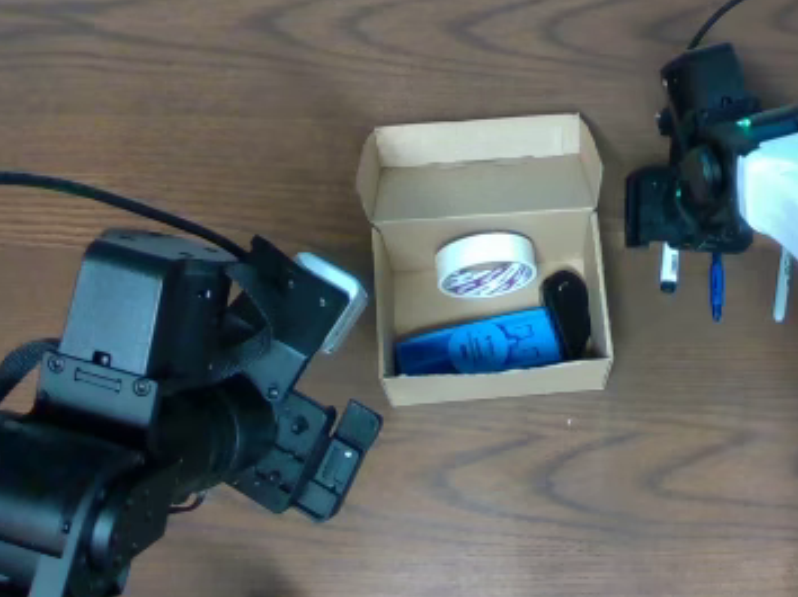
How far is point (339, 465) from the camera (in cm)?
55.7
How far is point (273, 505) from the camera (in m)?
0.55
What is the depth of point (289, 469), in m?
0.54
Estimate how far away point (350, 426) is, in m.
0.56
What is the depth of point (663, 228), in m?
0.87
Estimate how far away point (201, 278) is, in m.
0.44
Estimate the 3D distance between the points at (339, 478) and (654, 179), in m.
0.43
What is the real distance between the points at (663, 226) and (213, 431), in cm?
48.4
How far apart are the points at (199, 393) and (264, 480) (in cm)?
7.1
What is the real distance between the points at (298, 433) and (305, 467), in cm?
1.8
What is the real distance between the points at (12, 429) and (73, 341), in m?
0.05
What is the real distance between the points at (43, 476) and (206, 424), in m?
0.11
